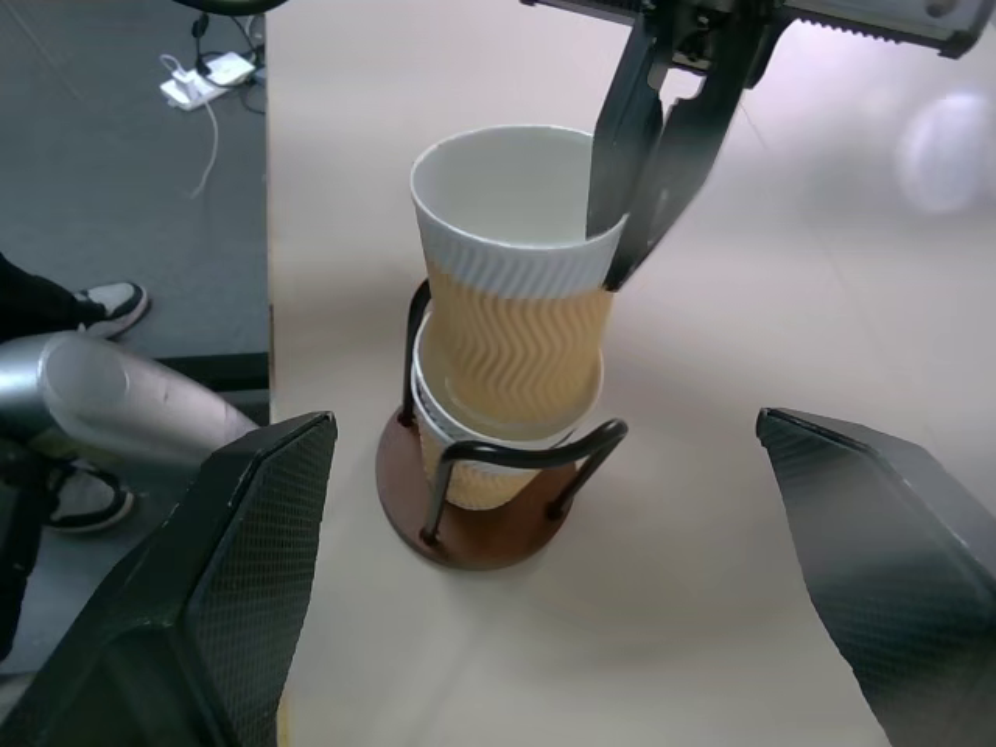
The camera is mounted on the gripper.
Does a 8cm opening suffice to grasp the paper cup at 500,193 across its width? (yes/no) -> Yes
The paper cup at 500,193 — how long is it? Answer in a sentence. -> Measured end to end, the paper cup at 500,193 is approximately 9.9cm.
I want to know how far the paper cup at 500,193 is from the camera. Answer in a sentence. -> From the viewpoint of this photo, the paper cup at 500,193 is 20.3cm away.
